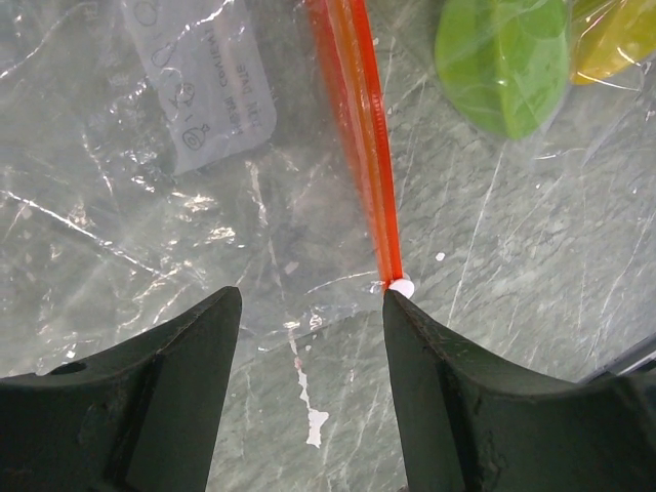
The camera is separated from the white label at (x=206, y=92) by 7.2 inches.
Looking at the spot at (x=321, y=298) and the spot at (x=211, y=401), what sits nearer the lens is the spot at (x=211, y=401).
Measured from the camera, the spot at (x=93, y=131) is 6.7 inches away.
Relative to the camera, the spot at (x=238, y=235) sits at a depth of 8.4 inches.
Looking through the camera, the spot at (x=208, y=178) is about 7.8 inches away.
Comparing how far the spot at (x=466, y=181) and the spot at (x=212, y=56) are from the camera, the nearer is the spot at (x=212, y=56).
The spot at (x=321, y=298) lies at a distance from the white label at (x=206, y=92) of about 5.3 inches.
